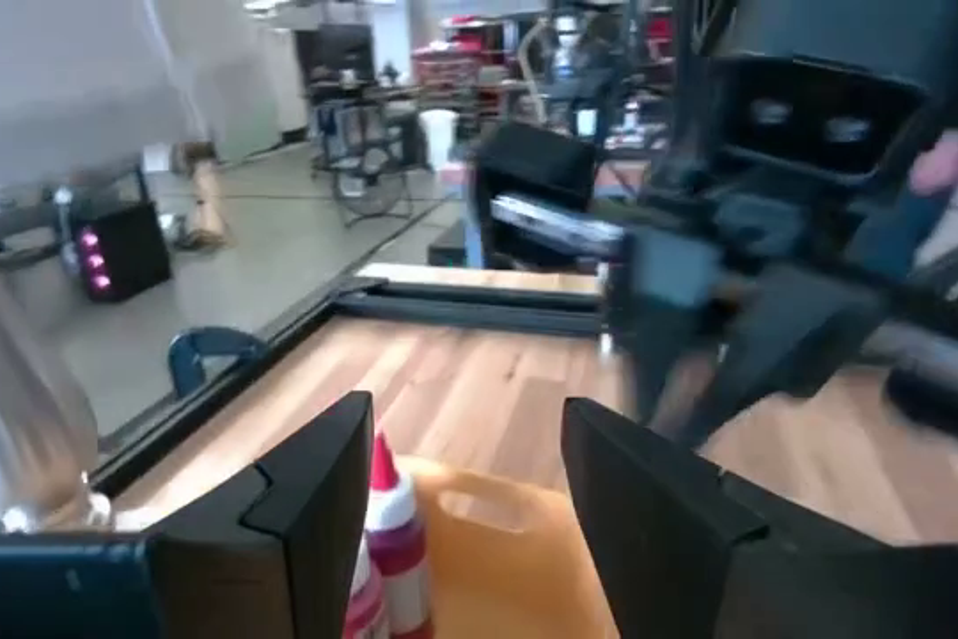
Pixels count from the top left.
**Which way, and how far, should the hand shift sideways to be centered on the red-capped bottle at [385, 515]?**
left: 0.029 m

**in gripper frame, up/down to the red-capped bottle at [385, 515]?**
down: 0.106 m

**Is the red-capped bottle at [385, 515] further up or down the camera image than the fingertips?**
down

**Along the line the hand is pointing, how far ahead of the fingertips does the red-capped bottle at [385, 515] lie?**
0.108 m

